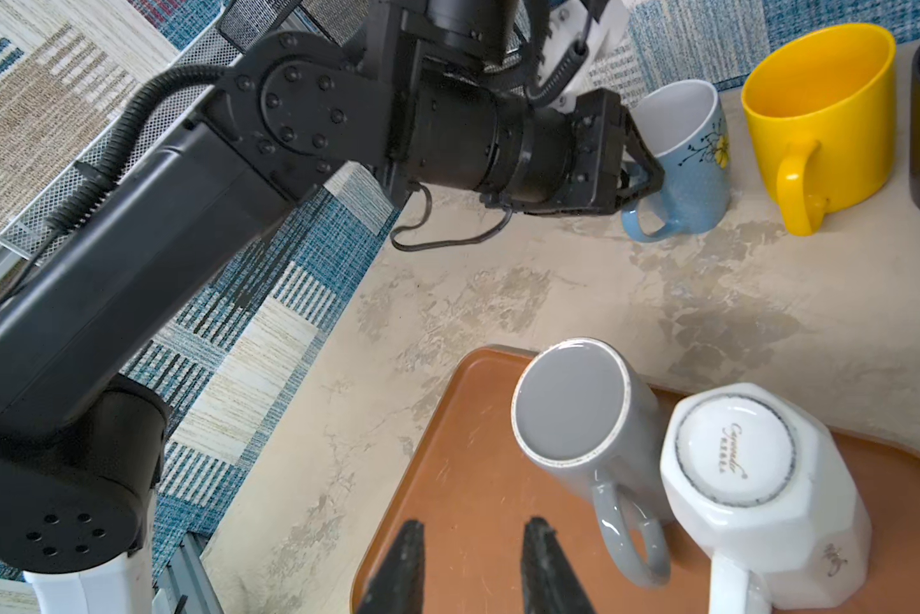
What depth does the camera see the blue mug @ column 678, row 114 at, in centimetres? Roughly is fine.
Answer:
About 37 centimetres.
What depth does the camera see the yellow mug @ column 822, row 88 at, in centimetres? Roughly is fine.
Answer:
About 31 centimetres.
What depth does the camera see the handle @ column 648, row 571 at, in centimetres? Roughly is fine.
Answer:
About 22 centimetres.
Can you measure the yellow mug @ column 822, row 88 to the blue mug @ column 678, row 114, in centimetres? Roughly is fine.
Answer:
About 10 centimetres.
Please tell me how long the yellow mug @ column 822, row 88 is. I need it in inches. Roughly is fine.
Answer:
About 5 inches.
